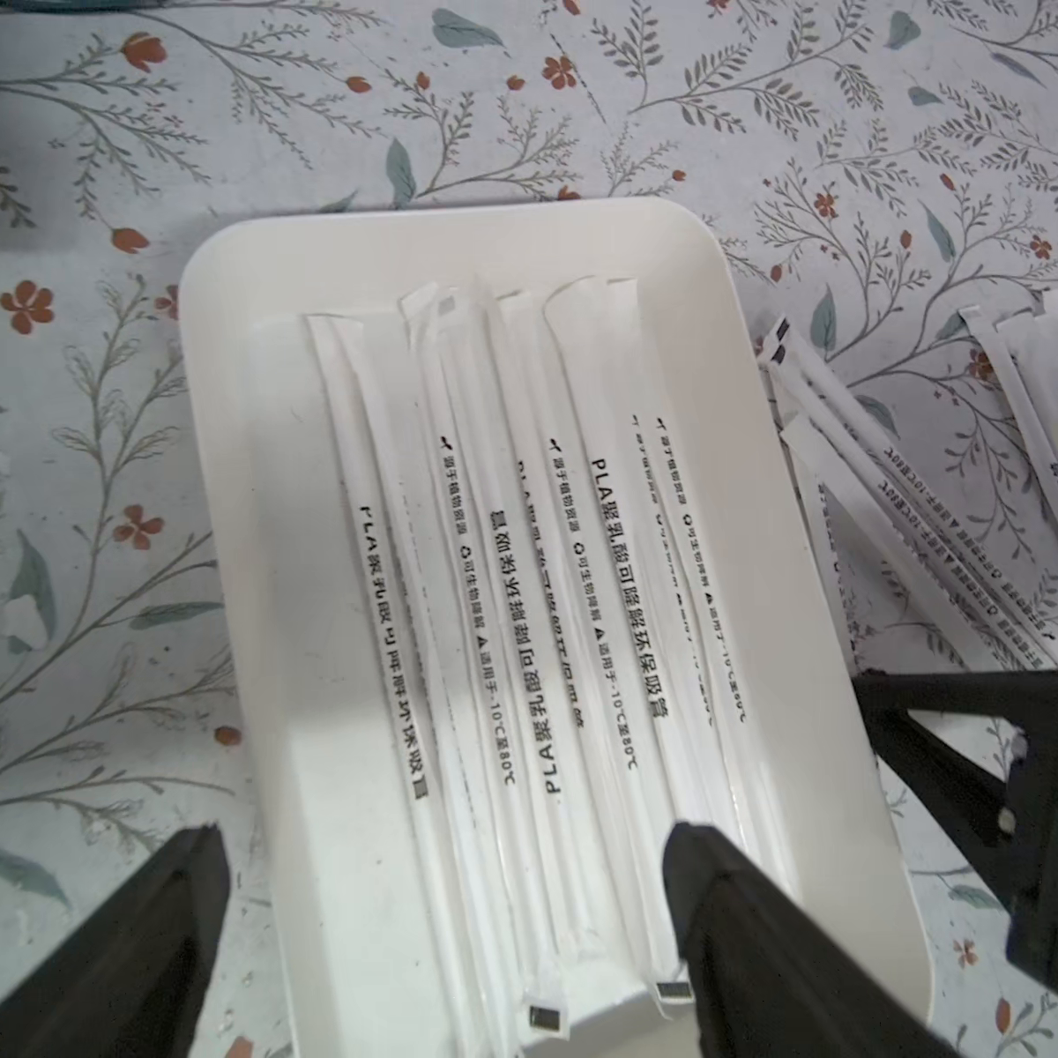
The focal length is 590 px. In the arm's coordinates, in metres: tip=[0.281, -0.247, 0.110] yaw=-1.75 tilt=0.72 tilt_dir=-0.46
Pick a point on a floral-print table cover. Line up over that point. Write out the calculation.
Floral-print table cover: at (917, 160)
Where the gripper would land: (394, 765)
Gap right in the picture ≈ 0.269 m
Gap up in the picture ≈ 0.266 m
Picture right, in the arm's axes = (cos(yaw), sin(yaw)) = (cos(-1.75), sin(-1.75)) = (-0.178, -0.984)
Picture up, in the arm's axes = (-sin(yaw), cos(yaw)) = (0.984, -0.178)
Move = gap right · picture right + gap up · picture up = 0.269 · (-0.178, -0.984) + 0.266 · (0.984, -0.178) = (0.214, -0.312) m
Target = tip + move = (0.281, -0.247) + (0.214, -0.312) = (0.495, -0.559) m
Length of the move = √(0.214² + (-0.312)²) = 0.378 m
Lined up already (within 0.02 m)? 0.378 ≥ 0.02, so no
